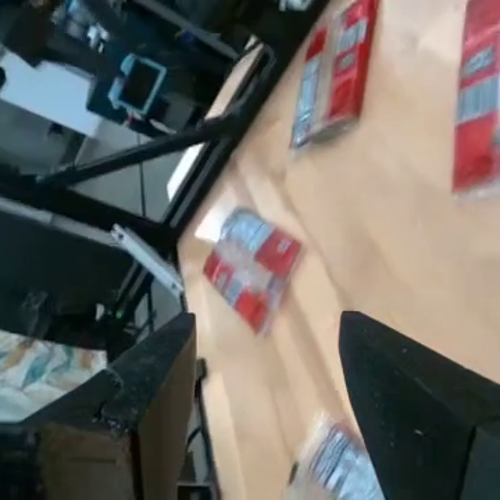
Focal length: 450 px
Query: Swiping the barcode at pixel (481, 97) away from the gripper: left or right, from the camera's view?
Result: right
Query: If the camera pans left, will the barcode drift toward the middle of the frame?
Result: no
